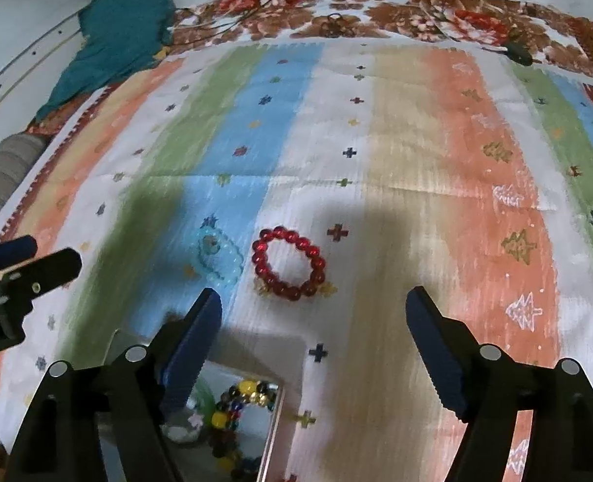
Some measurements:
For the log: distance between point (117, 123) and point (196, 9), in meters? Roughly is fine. Around 0.56 meters
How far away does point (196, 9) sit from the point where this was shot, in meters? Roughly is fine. Around 0.72 meters
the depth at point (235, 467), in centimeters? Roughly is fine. Around 19 centimeters
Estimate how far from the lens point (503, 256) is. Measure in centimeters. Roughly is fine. Around 24 centimeters
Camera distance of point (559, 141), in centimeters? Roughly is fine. Around 30 centimeters
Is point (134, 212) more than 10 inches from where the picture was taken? Yes
